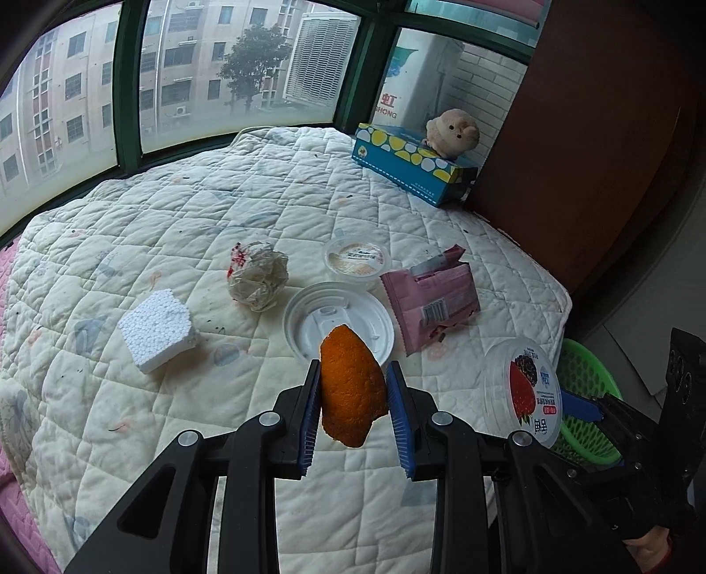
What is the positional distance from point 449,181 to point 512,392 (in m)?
0.383

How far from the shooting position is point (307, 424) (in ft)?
0.261

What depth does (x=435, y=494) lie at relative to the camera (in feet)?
0.528

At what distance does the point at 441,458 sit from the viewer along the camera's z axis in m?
0.065

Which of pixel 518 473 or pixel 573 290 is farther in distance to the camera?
pixel 573 290

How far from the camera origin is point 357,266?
0.260 m

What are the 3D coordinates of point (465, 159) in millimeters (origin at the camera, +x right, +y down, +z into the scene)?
(239, -297, 483)

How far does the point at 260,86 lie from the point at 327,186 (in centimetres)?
36.4

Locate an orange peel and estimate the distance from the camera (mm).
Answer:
(351,391), 106 mm

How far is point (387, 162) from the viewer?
1.552ft

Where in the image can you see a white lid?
[337,322]

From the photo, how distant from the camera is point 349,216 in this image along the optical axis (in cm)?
37.8

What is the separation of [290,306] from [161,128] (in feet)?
1.711

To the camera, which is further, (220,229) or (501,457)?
(220,229)

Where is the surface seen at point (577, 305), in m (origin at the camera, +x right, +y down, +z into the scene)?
(0.763, 0.018, 0.687)

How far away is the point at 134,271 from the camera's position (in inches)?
9.03

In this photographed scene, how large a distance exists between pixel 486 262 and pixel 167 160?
62.9cm

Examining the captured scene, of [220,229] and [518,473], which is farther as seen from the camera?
[220,229]

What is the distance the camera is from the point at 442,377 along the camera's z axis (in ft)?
0.775

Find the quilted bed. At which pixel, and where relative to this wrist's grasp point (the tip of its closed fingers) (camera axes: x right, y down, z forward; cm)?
(265,198), offset (-12.9, -18.7, 24.1)
